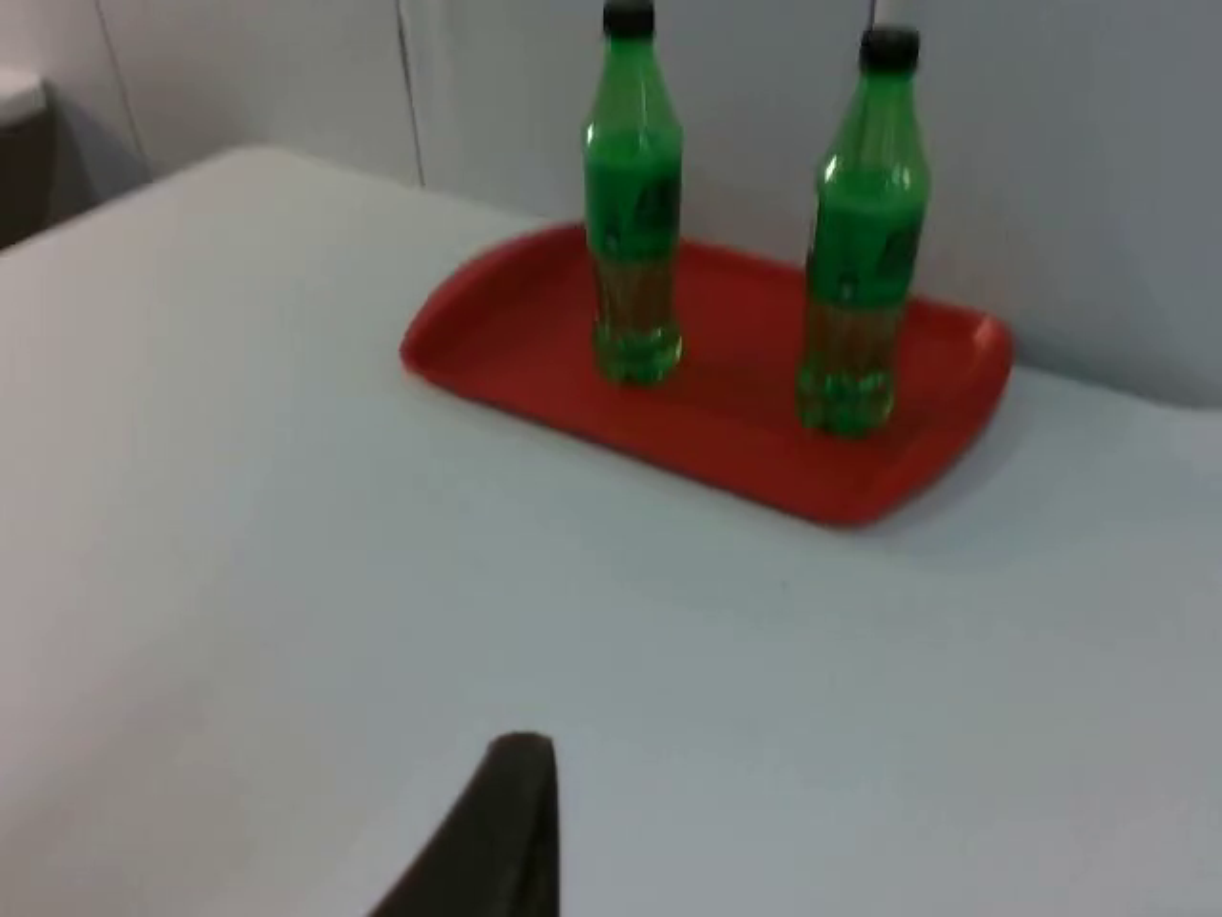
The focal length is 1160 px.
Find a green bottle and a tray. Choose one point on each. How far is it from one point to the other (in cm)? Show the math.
Green bottle: at (875, 170), depth ~ 62.5 cm
Tray: at (499, 335), depth ~ 82.7 cm
Difference in the image plane ~ 22.8 cm
Depth difference = 82.7 - 62.5 = 20.2 cm
Total distance = sqrt(difference in the image plane**2 + depth difference**2) = sqrt(22.8**2 + 20.2**2) = 30.5 cm
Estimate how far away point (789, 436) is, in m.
0.718
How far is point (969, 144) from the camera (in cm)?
74.0
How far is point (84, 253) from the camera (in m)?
0.961
